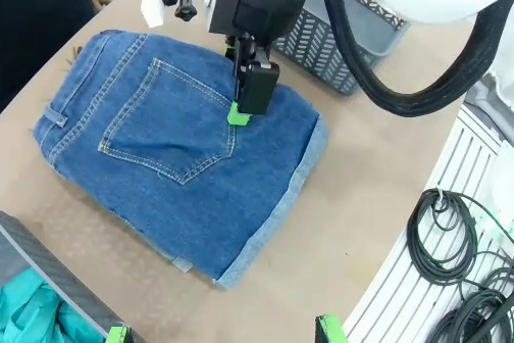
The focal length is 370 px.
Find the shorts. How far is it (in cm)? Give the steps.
Location: (185, 141)
Edge pixels: (127, 224), (229, 61)
Span in pixels = √((229 − 127)² + (224 − 61)²) = 192 px
Real span ≈ 21.5 cm
Depth = focal length × real span ÷ span in pixels = 370 × 21.5 ÷ 192 = 41.4 cm
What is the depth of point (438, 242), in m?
0.61
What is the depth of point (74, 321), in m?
0.39
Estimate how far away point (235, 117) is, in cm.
37.9
